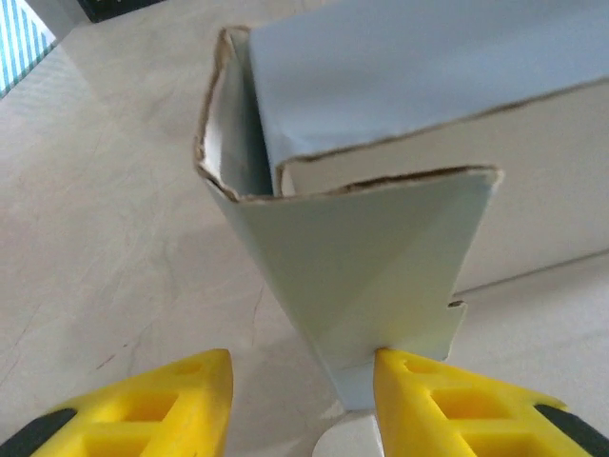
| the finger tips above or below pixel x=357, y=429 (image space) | above |
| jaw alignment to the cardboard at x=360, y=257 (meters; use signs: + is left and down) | (-0.009, -0.042) |
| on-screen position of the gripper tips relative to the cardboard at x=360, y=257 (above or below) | below |
